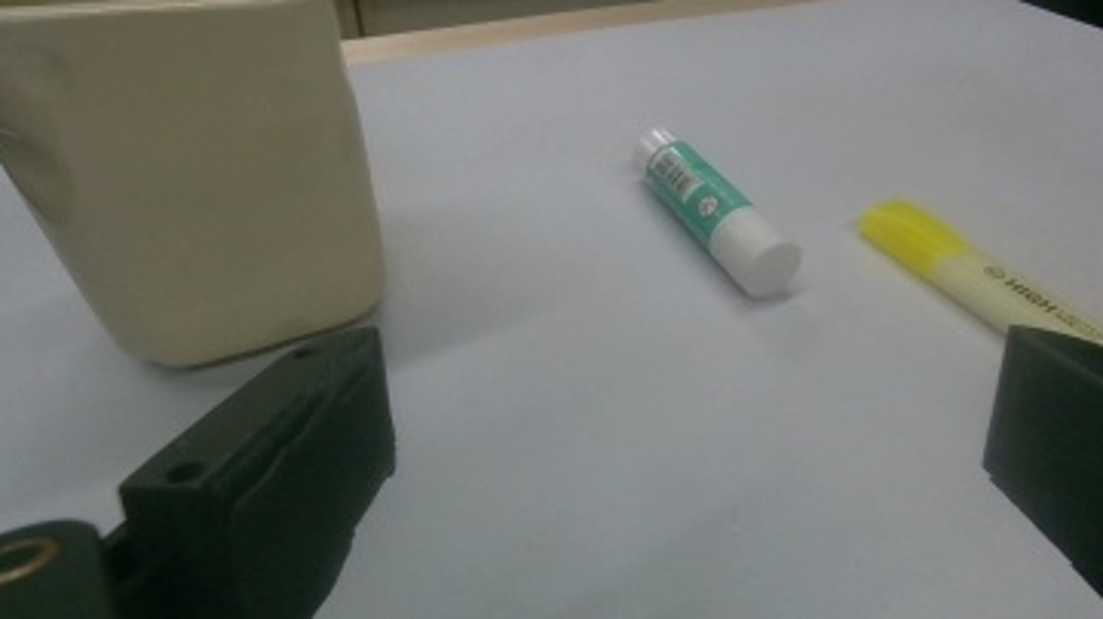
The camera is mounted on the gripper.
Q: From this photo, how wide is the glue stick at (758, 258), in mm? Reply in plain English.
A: Looks like 24mm.
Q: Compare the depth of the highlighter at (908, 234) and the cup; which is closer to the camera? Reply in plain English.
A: Closer: the cup
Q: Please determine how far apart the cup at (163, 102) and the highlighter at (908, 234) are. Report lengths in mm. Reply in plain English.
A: They're about 255mm apart.
